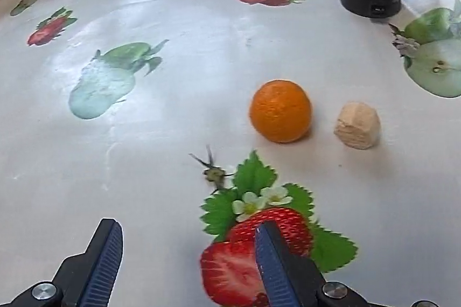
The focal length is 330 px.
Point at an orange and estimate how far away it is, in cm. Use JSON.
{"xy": [280, 107], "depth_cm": 17.1}
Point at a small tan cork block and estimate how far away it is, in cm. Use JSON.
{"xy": [358, 124], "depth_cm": 15.3}
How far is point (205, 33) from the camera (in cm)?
27.6
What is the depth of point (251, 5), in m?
0.286
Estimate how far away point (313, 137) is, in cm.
18.2
